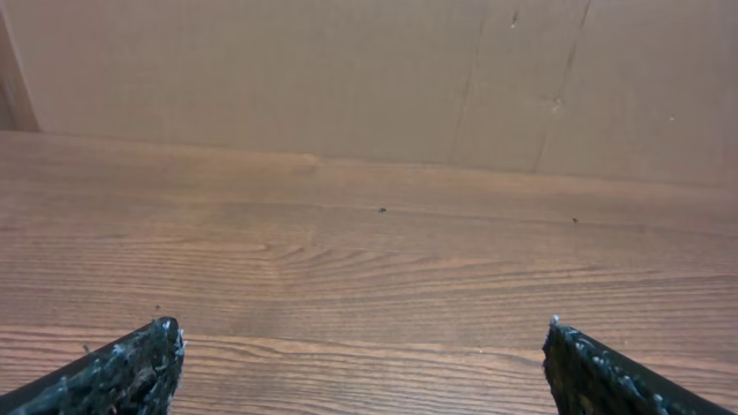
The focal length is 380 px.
<question>By how much does the camera's distance to the point at 210,111 exceed its distance to the point at 87,348?</question>
<answer>roughly 12.3 in</answer>
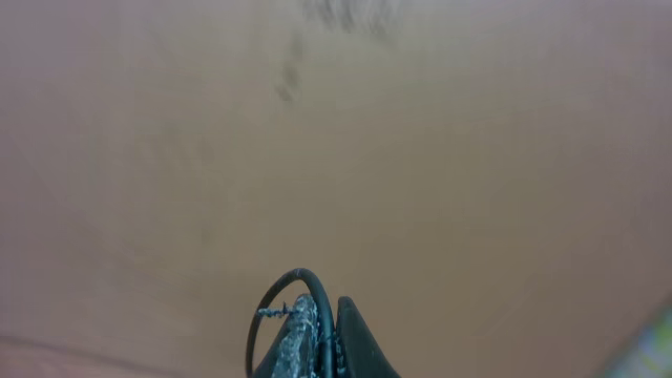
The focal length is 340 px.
<question>By how much does the camera's distance to the point at 631,341 exceed its distance to the point at 23,209?</question>
<answer>roughly 2.9 in</answer>
